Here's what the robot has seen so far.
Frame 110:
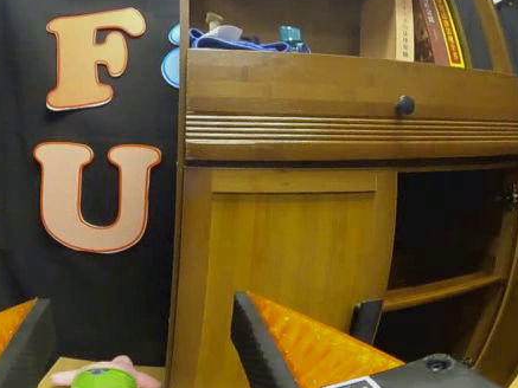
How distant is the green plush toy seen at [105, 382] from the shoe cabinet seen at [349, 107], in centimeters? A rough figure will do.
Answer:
70 centimeters
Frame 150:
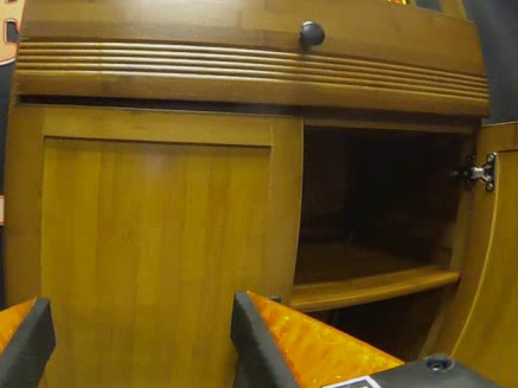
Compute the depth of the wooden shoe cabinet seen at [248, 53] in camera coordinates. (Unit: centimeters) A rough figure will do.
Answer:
34 centimeters
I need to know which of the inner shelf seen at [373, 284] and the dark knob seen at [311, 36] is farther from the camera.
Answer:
The inner shelf
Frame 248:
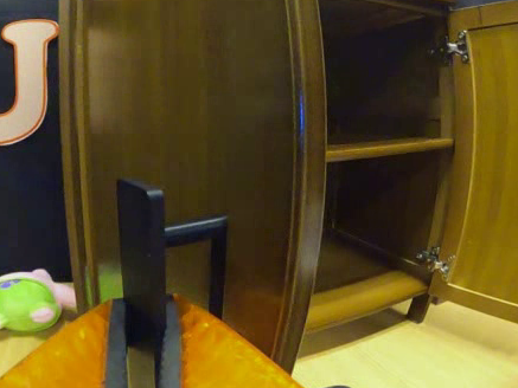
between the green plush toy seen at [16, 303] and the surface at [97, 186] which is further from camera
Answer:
The green plush toy seen at [16, 303]
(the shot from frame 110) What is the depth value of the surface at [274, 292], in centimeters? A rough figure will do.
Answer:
48 centimeters
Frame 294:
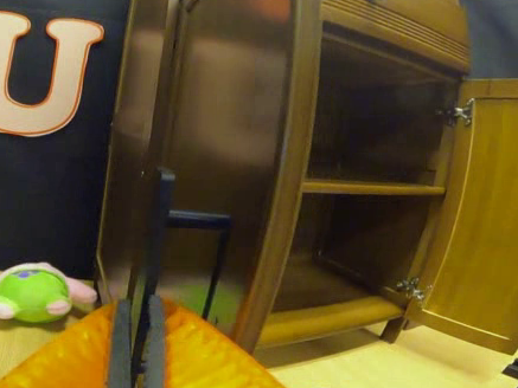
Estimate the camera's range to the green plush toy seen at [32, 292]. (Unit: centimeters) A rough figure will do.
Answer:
53 centimeters
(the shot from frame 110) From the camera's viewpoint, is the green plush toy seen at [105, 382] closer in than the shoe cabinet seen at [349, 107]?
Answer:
No
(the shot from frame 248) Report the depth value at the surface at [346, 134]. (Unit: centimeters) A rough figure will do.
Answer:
79 centimeters
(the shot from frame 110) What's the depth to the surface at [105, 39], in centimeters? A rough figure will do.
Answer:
86 centimeters
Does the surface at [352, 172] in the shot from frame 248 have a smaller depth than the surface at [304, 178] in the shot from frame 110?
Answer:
No
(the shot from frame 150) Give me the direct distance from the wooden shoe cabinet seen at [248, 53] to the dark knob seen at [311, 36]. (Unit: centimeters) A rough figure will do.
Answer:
7 centimeters
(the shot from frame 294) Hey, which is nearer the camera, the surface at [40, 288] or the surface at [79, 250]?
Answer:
The surface at [40, 288]
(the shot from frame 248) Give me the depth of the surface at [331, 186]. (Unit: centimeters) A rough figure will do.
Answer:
91 centimeters
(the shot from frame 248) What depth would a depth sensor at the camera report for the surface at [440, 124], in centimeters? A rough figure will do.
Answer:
58 centimeters
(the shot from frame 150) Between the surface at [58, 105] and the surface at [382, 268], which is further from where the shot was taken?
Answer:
The surface at [382, 268]
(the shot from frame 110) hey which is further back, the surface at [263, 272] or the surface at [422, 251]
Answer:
The surface at [422, 251]
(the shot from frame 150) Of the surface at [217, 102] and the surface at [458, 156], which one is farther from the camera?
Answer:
The surface at [458, 156]
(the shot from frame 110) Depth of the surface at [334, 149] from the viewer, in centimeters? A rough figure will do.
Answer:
47 centimeters
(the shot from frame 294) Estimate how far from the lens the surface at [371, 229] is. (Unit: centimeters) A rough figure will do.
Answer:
87 centimeters
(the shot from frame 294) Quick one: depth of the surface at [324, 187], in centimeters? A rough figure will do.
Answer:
51 centimeters
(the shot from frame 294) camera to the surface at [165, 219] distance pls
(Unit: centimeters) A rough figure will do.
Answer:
13 centimeters
